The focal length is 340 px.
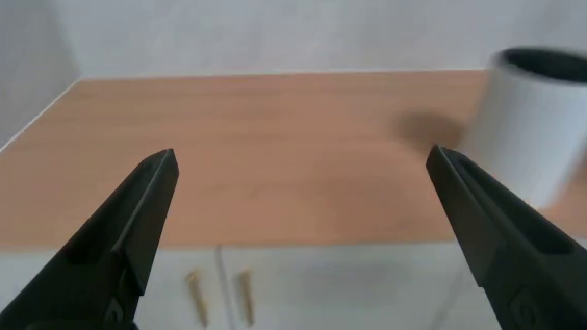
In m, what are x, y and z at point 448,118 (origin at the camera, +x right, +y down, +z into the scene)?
(0.345, -0.105, 0.772)

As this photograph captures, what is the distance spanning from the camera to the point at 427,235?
0.487 meters

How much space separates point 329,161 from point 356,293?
241 mm

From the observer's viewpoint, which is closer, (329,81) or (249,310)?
(249,310)

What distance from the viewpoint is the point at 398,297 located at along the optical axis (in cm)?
62.9

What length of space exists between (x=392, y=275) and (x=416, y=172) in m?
0.183

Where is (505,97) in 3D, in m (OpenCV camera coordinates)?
(0.289, -0.092, 0.473)

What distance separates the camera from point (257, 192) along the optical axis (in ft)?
1.777

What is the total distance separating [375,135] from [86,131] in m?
0.595

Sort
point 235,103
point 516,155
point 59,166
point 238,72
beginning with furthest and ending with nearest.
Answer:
point 238,72, point 235,103, point 59,166, point 516,155

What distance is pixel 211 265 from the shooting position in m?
0.511

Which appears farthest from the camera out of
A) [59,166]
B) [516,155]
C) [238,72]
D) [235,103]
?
[238,72]

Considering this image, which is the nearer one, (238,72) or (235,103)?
(235,103)

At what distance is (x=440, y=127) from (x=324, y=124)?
25.0 centimetres

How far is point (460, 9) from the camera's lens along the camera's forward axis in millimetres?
907

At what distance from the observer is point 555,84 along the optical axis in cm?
42.6

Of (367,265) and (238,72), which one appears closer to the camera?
(367,265)

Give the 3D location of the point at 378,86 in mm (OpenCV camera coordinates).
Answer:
(222, -206, 905)

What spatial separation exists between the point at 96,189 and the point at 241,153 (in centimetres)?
25.3

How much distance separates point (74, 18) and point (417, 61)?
3.046 ft

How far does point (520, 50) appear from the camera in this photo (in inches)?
20.32

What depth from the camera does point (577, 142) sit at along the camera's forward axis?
47.2cm

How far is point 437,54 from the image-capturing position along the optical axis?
0.977 m
